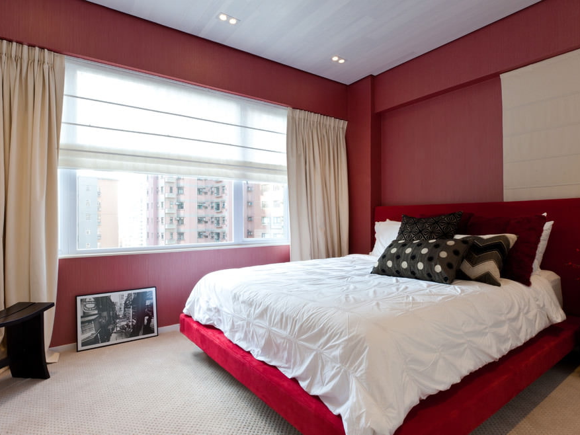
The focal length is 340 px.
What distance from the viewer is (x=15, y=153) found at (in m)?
2.46

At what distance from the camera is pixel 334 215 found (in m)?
4.10

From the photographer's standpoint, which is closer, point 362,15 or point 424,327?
point 424,327

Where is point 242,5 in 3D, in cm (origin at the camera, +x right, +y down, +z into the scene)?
(-38, -169, 271)

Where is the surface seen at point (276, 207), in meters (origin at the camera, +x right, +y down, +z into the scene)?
(-0.15, -0.12, 3.97)

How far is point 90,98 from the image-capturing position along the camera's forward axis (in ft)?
9.33

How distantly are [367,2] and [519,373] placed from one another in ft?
8.99

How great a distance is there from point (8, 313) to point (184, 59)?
242 cm

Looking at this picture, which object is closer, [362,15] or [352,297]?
[352,297]

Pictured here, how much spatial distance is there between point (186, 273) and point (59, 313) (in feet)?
3.34

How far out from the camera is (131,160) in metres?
3.00

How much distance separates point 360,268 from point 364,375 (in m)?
1.58

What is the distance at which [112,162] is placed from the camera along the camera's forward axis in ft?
9.57

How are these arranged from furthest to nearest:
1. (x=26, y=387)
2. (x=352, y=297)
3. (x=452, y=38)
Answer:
(x=452, y=38)
(x=26, y=387)
(x=352, y=297)

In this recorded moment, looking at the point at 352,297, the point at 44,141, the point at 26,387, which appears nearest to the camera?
the point at 352,297

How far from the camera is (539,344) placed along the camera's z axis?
2008 millimetres

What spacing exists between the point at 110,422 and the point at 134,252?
5.04ft

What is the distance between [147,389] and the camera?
2.11m

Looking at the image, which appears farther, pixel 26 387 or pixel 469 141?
pixel 469 141

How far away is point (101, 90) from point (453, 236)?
3.11 m

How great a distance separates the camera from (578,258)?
2.43 m

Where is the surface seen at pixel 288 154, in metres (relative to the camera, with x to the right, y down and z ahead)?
(-0.02, -0.71, 3.80)

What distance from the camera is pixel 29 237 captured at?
2.50 meters
